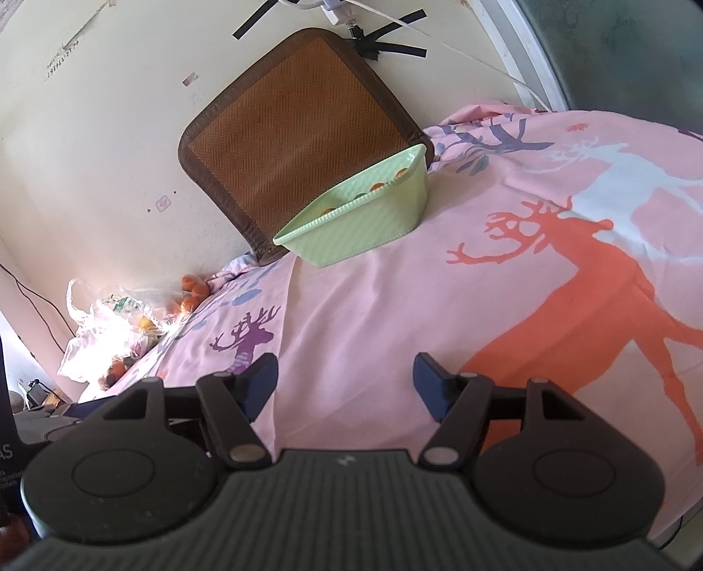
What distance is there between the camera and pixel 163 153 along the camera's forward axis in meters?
0.547

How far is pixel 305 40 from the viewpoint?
0.462 metres

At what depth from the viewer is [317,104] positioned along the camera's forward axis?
51.3 centimetres

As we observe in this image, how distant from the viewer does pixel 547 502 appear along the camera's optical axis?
1.45 inches

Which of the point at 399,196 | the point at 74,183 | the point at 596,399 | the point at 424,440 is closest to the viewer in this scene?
the point at 596,399

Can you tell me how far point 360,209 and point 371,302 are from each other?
0.307 feet

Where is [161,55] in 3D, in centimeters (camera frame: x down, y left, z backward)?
(-44.8, 35.8, -45.8)

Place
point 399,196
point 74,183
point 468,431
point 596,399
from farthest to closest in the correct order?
point 74,183 → point 399,196 → point 596,399 → point 468,431

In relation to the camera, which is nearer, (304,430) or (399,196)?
(304,430)

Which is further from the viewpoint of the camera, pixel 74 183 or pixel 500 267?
pixel 74 183

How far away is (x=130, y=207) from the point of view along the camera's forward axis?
0.586 meters

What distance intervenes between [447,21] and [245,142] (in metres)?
0.460

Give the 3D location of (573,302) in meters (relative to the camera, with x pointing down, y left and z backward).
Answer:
(0.010, -0.115, -0.134)

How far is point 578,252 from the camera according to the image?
154 mm

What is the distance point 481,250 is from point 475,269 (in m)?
0.020

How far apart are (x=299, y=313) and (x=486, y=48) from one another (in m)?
0.619

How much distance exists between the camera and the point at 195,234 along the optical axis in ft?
2.042

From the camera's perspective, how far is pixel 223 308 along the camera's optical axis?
0.449 meters

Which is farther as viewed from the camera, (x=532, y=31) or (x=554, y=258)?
(x=532, y=31)

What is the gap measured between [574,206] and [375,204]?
0.165m

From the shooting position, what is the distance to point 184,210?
60.0cm

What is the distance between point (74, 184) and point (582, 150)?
91.1cm

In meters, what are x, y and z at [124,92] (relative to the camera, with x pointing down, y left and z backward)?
(-0.390, 0.450, -0.480)
